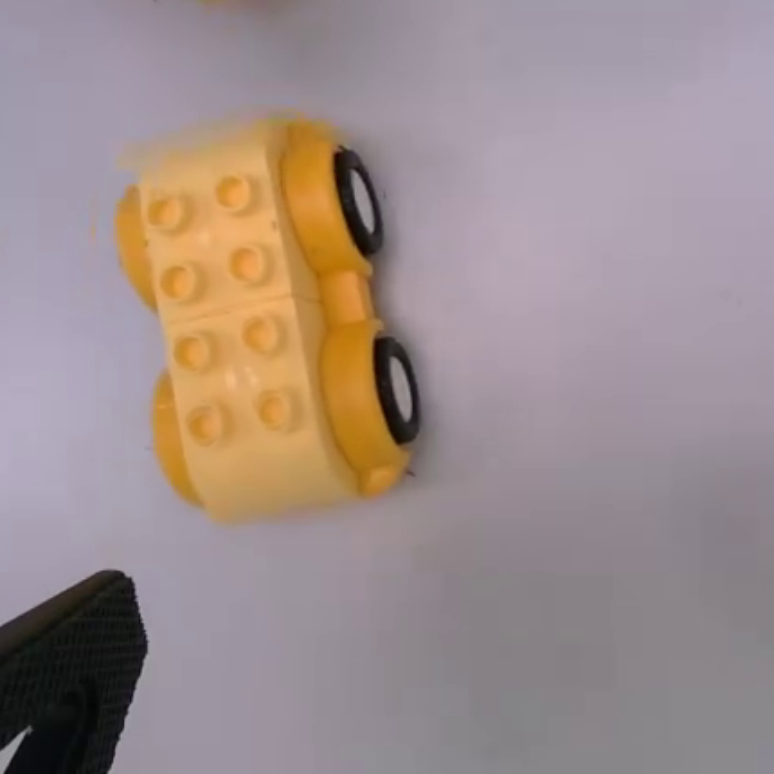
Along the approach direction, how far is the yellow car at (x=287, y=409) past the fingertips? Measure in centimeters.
5.8
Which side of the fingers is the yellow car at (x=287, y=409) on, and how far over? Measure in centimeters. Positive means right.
-4.0
